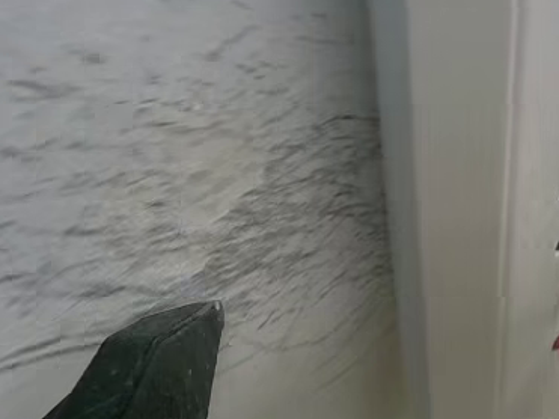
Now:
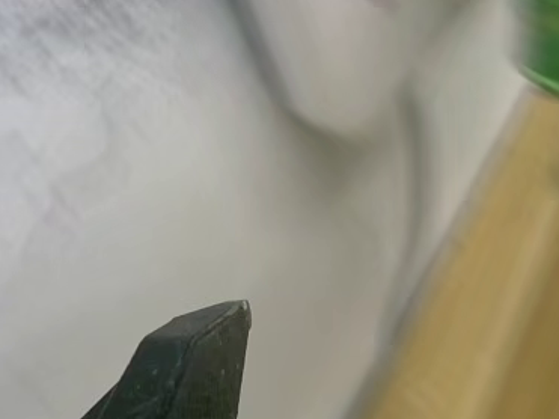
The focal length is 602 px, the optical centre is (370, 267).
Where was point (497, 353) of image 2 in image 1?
out of view
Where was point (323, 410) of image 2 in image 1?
out of view
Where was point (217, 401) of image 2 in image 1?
on the gripper
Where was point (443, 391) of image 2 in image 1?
out of view
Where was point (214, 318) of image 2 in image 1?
on the gripper
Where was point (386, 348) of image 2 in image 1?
out of view
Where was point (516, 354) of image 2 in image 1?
out of view
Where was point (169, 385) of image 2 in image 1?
on the gripper
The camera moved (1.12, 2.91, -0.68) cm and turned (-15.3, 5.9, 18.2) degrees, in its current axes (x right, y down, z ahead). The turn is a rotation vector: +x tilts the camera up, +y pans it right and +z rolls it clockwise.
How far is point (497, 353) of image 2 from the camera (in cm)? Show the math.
Match in image 1: out of view, so can't triangulate
Depth by eye ≈ 31.8 cm
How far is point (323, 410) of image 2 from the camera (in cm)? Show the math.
Match in image 1: out of view, so can't triangulate
Depth by eye ≈ 26.6 cm
